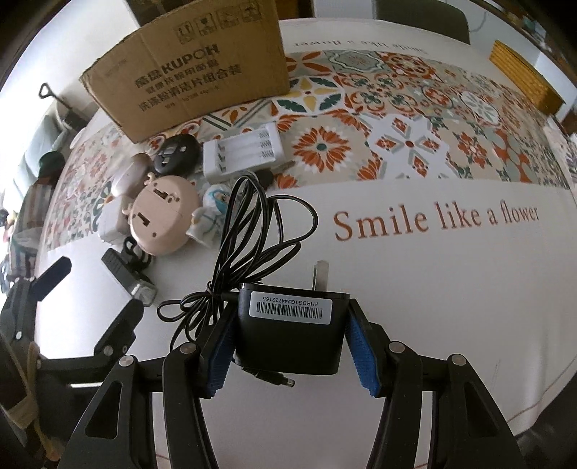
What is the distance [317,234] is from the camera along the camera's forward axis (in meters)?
0.166

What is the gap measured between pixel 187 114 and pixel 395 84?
273mm

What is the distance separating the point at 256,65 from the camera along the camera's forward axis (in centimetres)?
17.2

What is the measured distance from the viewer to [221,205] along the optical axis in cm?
15.9

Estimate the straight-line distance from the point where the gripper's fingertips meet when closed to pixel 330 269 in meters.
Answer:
0.044

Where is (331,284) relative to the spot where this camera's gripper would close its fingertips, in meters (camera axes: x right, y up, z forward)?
(0.027, 0.011, 0.025)

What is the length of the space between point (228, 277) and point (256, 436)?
0.433ft

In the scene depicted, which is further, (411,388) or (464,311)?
(464,311)

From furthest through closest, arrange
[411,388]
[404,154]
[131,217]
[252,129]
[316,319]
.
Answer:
[252,129] → [404,154] → [131,217] → [316,319] → [411,388]

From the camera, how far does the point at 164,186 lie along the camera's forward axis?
159mm

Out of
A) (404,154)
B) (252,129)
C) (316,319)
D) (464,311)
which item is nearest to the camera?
(316,319)

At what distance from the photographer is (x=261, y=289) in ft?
0.311

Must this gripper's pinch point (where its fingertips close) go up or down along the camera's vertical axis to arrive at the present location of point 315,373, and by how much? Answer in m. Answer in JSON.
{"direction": "down", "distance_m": 0.022}

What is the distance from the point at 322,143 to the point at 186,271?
0.549 feet

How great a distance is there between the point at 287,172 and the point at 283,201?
0.030 m

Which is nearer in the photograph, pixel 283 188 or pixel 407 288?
pixel 407 288

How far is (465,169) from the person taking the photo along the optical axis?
16.6 centimetres

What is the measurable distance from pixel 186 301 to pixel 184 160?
14.2 cm

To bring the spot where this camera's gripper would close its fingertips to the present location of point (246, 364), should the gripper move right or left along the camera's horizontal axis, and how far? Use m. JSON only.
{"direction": "left", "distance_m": 0.022}

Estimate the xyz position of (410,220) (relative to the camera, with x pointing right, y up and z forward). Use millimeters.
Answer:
(95, 23, 159)

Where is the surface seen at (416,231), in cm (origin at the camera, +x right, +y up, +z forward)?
(9.9, 1.4, 15.6)

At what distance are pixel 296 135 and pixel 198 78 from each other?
13.0 centimetres

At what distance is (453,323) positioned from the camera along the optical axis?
0.131 metres

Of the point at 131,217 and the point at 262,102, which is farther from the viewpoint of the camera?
the point at 262,102

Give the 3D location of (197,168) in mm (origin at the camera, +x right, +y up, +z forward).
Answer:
(-93, 79, 196)

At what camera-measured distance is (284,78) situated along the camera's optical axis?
7.69 inches

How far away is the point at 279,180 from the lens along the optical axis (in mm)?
184
